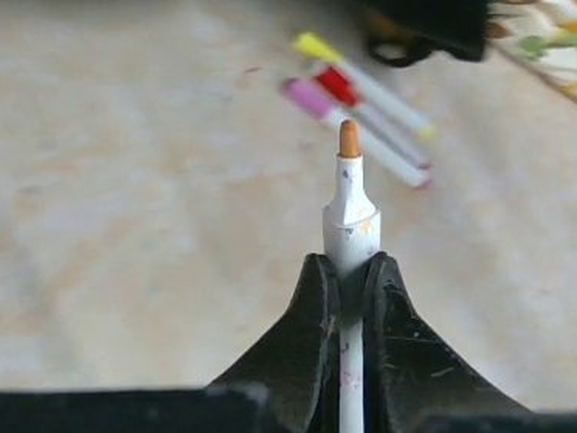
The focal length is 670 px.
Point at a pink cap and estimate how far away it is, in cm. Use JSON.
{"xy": [301, 90], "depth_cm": 41.2}
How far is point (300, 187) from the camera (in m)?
0.394
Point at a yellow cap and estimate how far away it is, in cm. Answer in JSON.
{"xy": [309, 44], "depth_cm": 43.2}
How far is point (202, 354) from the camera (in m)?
0.313
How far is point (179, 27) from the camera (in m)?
0.373
